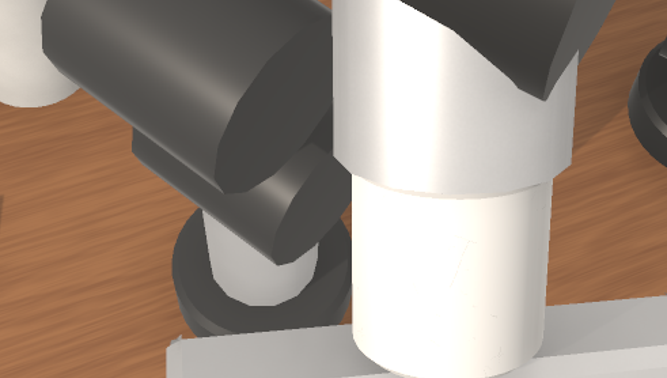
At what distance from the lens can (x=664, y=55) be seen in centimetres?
64.6

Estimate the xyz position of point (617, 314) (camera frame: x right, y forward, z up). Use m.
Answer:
(0.082, 0.310, -0.037)

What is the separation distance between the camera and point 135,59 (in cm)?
38.9

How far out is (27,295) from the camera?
2.138 ft

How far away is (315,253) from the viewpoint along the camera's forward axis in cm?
61.2

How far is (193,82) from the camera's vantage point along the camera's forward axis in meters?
0.38

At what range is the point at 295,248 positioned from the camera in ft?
1.70

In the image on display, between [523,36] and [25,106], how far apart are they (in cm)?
54.6

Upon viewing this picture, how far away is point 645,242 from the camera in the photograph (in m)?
0.68

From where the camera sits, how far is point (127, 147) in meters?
0.70

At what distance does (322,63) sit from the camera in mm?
412

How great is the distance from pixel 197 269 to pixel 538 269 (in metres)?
0.37

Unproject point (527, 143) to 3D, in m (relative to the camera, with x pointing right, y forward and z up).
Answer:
(0.045, 0.250, 0.011)

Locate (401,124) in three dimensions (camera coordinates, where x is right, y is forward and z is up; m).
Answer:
(0.016, 0.249, 0.015)
